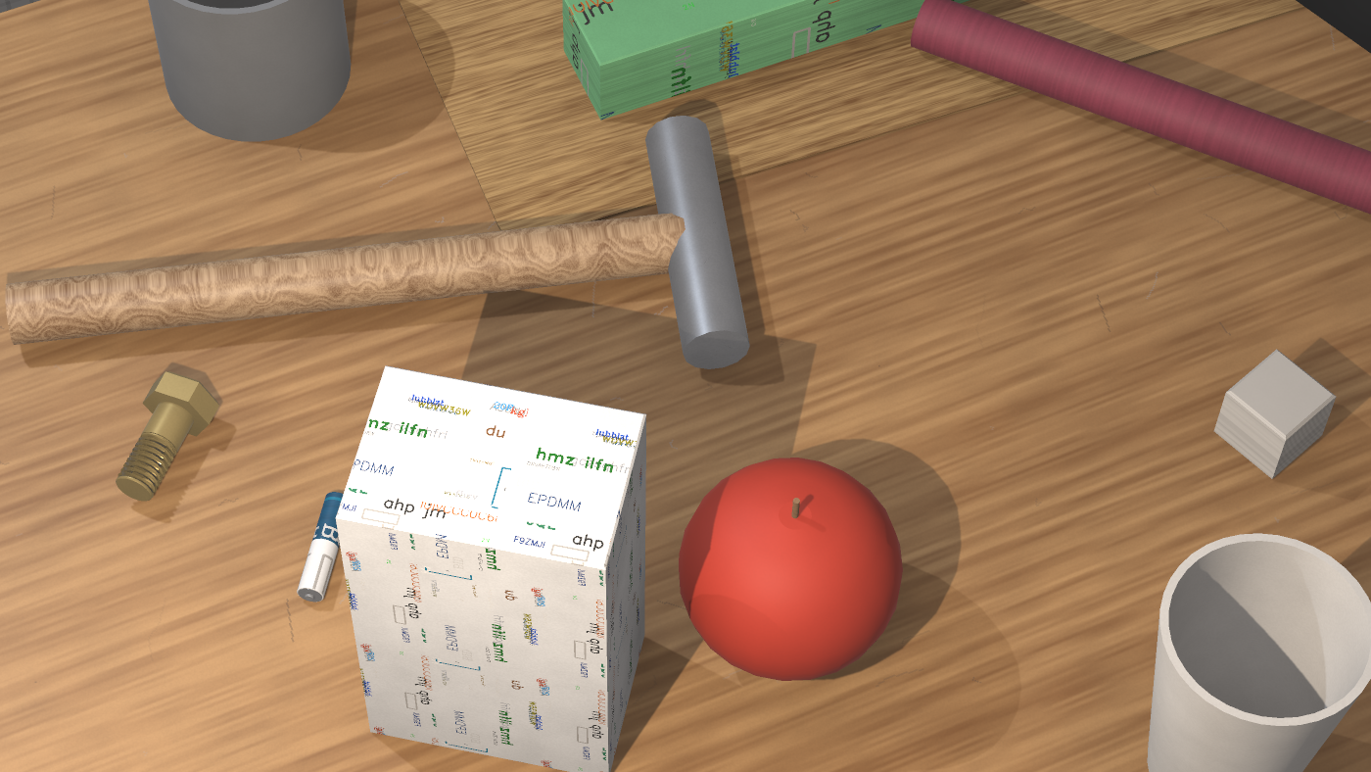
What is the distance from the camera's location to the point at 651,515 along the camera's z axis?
1129mm

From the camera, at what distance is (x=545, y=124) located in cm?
123.4

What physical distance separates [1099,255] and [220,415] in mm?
367

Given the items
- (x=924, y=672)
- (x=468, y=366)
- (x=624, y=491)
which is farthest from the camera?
(x=468, y=366)

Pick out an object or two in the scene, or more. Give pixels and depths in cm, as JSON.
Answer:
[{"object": "battery", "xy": [321, 552], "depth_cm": 110.5}, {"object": "hammer", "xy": [438, 268], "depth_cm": 116.3}]

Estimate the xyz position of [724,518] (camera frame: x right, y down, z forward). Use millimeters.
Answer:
(14, 48, 1047)

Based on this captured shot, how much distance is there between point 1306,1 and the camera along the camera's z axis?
127.4 cm

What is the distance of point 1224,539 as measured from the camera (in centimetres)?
100.5

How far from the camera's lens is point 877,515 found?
1.056 metres

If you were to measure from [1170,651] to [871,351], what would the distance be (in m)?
0.237

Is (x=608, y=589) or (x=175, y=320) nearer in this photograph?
(x=608, y=589)

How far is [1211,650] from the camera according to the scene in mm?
1054

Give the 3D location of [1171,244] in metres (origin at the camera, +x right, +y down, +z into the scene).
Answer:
(0.203, -0.059, 1.206)

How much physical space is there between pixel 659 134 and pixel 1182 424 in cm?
24.6

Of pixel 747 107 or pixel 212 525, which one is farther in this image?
pixel 747 107

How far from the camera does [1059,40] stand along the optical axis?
1.234 metres

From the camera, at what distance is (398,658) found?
3.346ft

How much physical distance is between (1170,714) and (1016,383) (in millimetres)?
200
